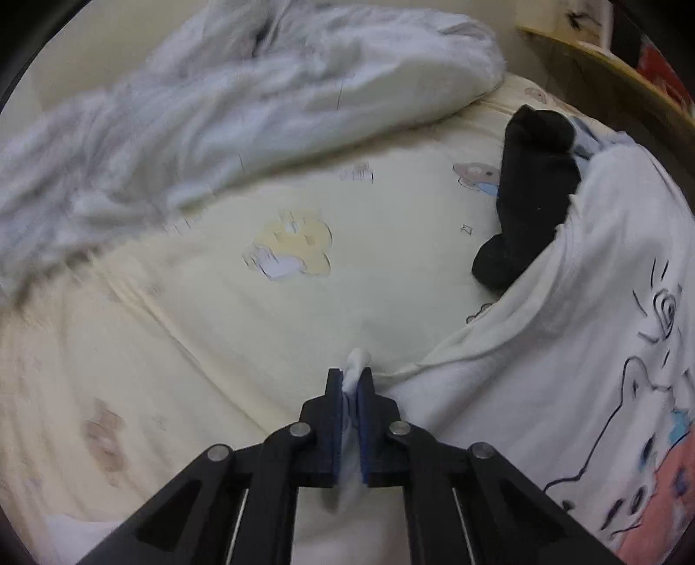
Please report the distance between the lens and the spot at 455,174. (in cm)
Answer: around 20.1 cm
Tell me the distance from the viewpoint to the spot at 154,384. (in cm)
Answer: around 13.3 cm
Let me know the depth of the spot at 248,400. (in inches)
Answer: around 4.8 in
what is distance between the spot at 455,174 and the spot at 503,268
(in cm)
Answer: around 11.7 cm
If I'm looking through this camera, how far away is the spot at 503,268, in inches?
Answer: around 5.0 in
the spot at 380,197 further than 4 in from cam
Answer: yep
